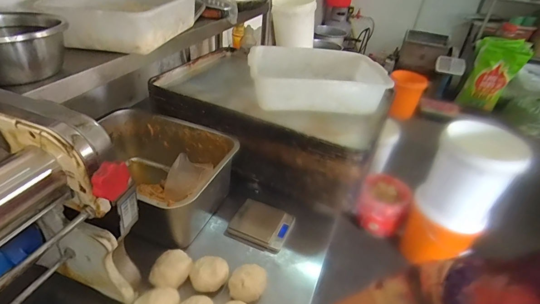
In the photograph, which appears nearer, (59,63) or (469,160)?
(59,63)

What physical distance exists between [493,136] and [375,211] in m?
0.670

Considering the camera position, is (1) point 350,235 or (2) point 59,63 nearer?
(2) point 59,63

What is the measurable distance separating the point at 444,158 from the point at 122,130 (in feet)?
4.231

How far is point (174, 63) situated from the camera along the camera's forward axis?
1320 millimetres

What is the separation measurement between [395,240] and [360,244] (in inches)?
8.42

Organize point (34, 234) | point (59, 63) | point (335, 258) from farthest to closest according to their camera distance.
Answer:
point (335, 258) → point (59, 63) → point (34, 234)

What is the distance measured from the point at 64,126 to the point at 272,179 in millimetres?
541

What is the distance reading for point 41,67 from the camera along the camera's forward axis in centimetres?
58.3

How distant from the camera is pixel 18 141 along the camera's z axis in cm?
36.3

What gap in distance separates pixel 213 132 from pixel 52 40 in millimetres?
352

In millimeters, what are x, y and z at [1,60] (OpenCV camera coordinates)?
(-451, -154, 534)

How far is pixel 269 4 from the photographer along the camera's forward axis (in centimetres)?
132.7

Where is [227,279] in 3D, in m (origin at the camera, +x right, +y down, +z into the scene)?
(-0.078, 0.232, 0.579)

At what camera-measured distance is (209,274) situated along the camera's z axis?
57.2cm

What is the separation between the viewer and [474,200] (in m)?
1.467

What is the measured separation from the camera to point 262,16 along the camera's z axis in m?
1.378

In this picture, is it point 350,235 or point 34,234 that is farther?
point 350,235

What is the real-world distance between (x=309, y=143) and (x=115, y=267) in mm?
436

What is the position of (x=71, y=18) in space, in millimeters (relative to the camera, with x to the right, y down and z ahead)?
(-411, -275, 656)

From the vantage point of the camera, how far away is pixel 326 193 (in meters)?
0.789

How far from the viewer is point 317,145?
69.5cm

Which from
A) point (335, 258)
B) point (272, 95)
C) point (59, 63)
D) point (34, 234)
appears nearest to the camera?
point (34, 234)
